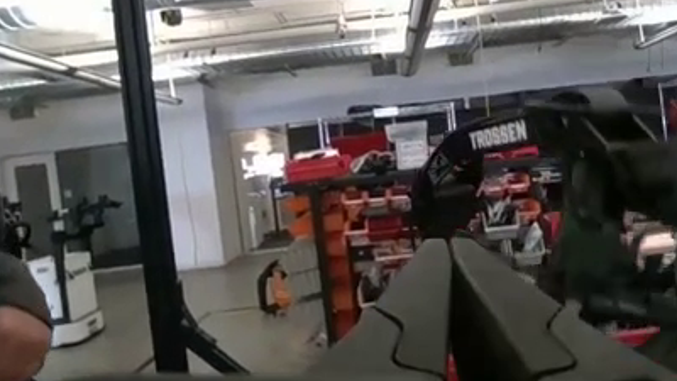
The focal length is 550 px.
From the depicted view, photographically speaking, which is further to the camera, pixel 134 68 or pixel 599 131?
pixel 134 68

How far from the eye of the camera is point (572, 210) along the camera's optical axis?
1.546 feet

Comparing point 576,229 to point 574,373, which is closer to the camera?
point 574,373

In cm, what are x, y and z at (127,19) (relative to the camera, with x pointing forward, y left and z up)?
(77.8, 29.0, 23.8)

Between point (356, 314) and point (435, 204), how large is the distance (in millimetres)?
1925

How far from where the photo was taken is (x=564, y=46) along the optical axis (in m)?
4.663

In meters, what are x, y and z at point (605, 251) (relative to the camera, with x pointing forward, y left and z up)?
(0.445, -0.226, -0.052)

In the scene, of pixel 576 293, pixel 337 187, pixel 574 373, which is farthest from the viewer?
pixel 337 187

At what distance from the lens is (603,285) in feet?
1.461

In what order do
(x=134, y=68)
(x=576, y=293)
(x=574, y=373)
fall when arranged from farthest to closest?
(x=134, y=68) → (x=576, y=293) → (x=574, y=373)

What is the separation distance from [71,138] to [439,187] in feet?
16.520

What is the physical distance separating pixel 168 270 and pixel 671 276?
2.086 feet

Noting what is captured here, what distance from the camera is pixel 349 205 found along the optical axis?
2.508 m

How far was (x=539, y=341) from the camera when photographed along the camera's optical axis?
0.206ft

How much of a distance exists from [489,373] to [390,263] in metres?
2.372

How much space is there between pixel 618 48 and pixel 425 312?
17.470 feet

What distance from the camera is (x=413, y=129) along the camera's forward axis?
2.426 m

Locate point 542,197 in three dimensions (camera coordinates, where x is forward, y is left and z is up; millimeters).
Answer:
(2305, -890, -30)

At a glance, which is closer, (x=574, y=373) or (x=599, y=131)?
(x=574, y=373)

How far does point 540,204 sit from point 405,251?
0.624 meters

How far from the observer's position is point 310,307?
2746mm

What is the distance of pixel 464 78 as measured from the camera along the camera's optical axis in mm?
4790

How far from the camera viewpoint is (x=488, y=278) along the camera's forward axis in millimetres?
82
